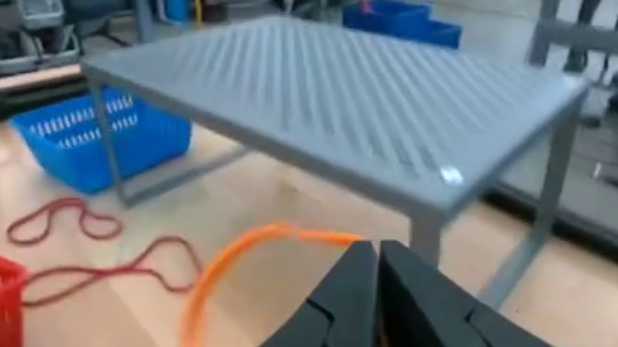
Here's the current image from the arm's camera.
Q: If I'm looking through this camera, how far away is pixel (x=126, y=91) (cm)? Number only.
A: 34.8
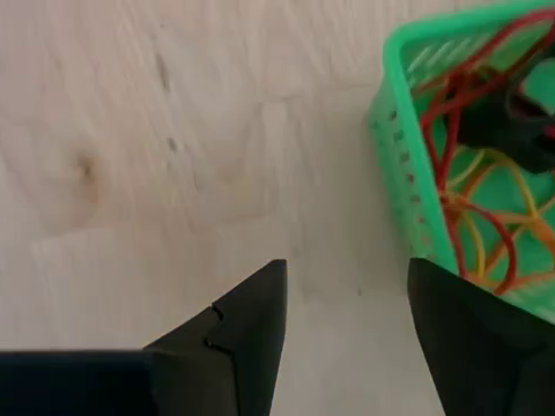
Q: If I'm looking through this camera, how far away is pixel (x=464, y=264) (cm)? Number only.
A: 15.1
